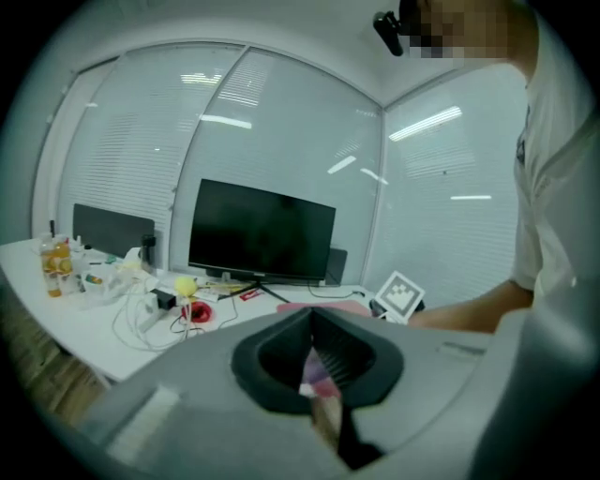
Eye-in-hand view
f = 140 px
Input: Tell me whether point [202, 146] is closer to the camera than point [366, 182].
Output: Yes.
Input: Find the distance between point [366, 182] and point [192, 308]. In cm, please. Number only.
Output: 123.6
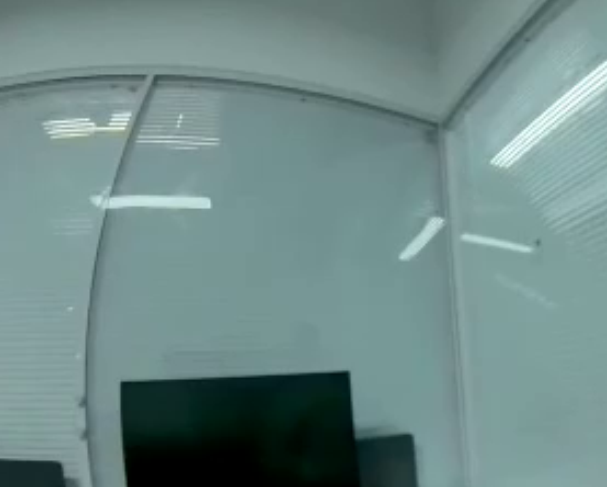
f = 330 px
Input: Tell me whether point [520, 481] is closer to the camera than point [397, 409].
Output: Yes.
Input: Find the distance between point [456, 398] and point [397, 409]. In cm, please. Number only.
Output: 25.2
